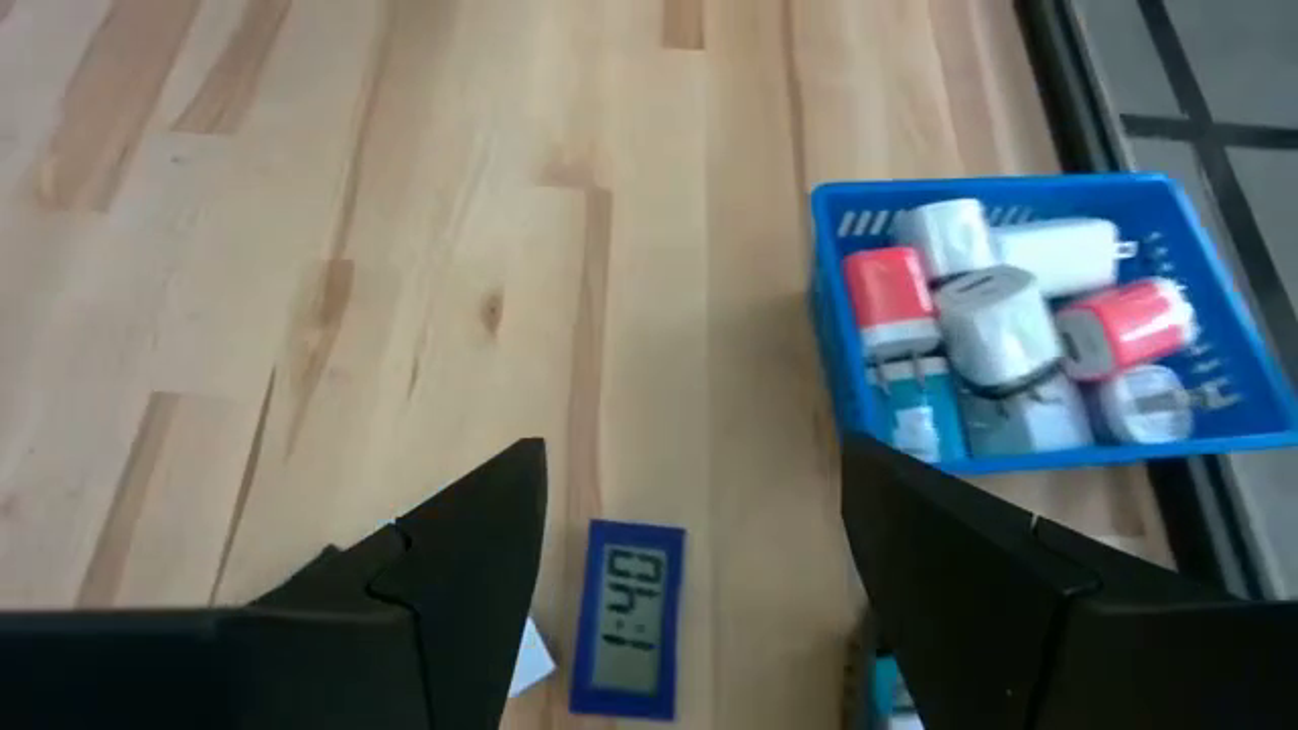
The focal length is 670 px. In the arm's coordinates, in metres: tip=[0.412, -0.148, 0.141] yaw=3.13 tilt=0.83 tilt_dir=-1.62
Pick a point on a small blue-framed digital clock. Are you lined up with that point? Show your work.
Small blue-framed digital clock: at (623, 662)
Going straight down, the gripper lands at: (659, 590)
Error right in the picture ≈ -0.012 m
Error up in the picture ≈ -0.023 m
Picture right, in the arm's axes = (cos(yaw), sin(yaw)) = (cos(3.13), sin(3.13)) = (-1.000, 0.012)
Picture up, in the arm's axes = (-sin(yaw), cos(yaw)) = (-0.012, -1.000)
Move = error right × picture right + error up × picture up = -0.012 × (-1.000, 0.012) + (-0.023) × (-0.012, -1.000) = (0.012, 0.023) m
Target = tip + move = (0.412, -0.148) + (0.012, 0.023) = (0.424, -0.125) m
Length of the move = √(0.012² + 0.023²) = 0.026 m
Lined up (within 0.02 m)? 0.026 ≥ 0.02, so no
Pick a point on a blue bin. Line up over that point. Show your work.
Blue bin: at (1250, 418)
Going straight down, the gripper lands at: (659, 590)
Error right in the picture ≈ 0.203 m
Error up in the picture ≈ 0.052 m
Picture right, in the arm's axes = (cos(yaw), sin(yaw)) = (cos(3.13), sin(3.13)) = (-1.000, 0.012)
Picture up, in the arm's axes = (-sin(yaw), cos(yaw)) = (-0.012, -1.000)
Move = error right × picture right + error up × picture up = 0.203 × (-1.000, 0.012) + 0.052 × (-0.012, -1.000) = (-0.204, -0.050) m
Target = tip + move = (0.412, -0.148) + (-0.204, -0.050) = (0.208, -0.198) m
Length of the move = √((-0.204)² + (-0.050)²) = 0.210 m
Lined up before the move (within 0.02 m)? 0.210 ≥ 0.02, so no
